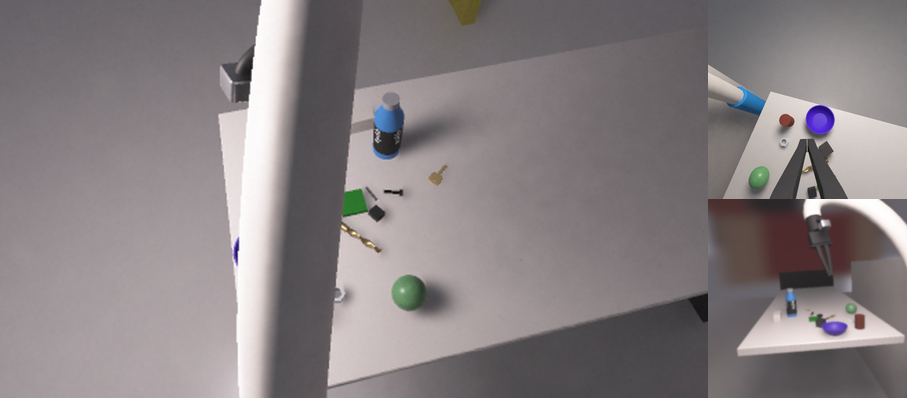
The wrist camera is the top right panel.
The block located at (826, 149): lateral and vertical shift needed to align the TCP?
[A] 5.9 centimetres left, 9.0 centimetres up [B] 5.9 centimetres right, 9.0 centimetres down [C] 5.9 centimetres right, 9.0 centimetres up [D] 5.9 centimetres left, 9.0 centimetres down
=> [B] 5.9 centimetres right, 9.0 centimetres down
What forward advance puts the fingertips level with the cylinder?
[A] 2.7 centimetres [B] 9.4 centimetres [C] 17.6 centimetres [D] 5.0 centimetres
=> [C] 17.6 centimetres
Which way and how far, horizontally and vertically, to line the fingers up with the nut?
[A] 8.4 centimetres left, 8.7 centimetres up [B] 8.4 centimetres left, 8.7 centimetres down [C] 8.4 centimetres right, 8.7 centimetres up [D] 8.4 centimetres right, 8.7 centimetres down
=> [B] 8.4 centimetres left, 8.7 centimetres down
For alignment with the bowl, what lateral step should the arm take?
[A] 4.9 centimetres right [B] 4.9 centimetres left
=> [A] 4.9 centimetres right
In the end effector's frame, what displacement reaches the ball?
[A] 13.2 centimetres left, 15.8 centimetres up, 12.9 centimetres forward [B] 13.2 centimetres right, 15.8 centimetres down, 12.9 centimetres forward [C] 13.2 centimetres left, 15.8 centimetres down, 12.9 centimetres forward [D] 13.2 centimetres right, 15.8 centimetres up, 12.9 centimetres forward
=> [C] 13.2 centimetres left, 15.8 centimetres down, 12.9 centimetres forward
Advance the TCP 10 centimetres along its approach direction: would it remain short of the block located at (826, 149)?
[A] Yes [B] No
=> [A] Yes
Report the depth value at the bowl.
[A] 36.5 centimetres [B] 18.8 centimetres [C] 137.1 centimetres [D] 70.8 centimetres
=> [A] 36.5 centimetres
